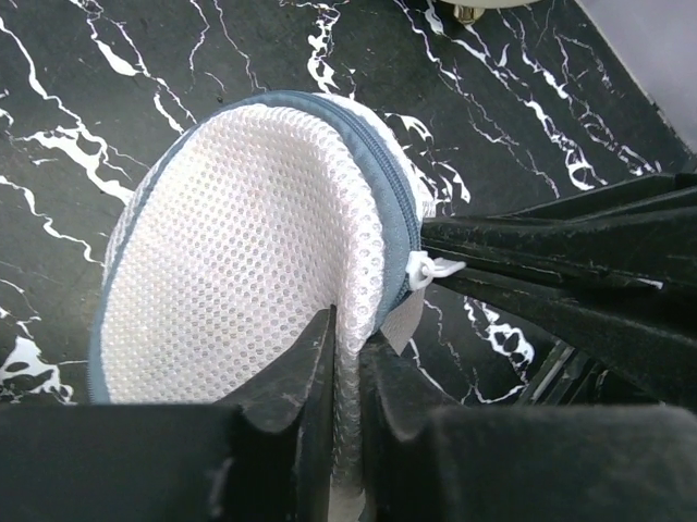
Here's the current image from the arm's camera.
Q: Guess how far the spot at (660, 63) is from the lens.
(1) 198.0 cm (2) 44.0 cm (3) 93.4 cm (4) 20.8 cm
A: 2
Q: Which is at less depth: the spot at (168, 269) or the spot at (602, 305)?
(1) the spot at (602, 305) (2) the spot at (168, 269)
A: 1
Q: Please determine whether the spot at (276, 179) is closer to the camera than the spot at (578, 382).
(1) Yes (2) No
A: 1
